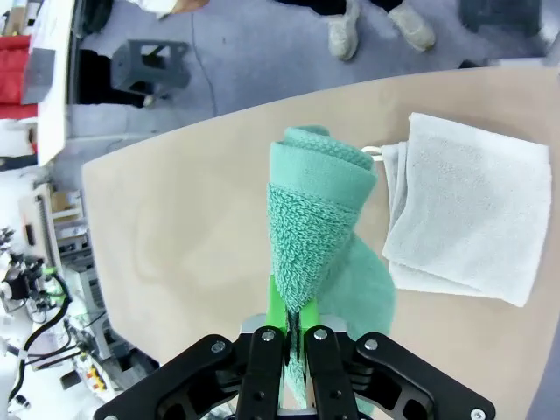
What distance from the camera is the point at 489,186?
0.26 metres

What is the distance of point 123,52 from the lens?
5.057ft

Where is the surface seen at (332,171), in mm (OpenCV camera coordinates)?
(19, -17, 118)

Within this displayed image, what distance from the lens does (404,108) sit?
0.33 metres

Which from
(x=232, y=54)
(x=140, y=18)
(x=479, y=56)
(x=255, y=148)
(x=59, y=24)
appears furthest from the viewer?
(x=140, y=18)

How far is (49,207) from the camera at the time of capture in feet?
4.63

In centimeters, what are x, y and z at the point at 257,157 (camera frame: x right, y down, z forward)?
(-3.5, -8.8, 46.4)

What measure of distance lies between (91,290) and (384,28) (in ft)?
6.96

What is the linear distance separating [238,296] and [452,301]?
1.156 feet

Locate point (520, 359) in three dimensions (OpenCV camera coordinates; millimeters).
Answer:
(289, 172, 275)

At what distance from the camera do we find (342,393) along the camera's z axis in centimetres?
7.7

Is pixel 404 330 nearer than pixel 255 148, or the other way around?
pixel 404 330

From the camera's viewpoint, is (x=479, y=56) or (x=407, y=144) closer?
(x=407, y=144)

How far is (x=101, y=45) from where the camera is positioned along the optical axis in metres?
2.58

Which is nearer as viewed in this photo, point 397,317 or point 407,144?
point 407,144

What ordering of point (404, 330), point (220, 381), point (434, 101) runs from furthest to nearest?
point (404, 330), point (434, 101), point (220, 381)

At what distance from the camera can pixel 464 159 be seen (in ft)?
0.87

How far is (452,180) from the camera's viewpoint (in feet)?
0.92

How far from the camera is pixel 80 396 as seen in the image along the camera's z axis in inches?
112.10

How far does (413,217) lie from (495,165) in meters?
0.10

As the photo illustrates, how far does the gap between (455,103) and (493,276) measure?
18.8cm

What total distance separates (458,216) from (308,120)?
225 millimetres

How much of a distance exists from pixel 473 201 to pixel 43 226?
1906 millimetres
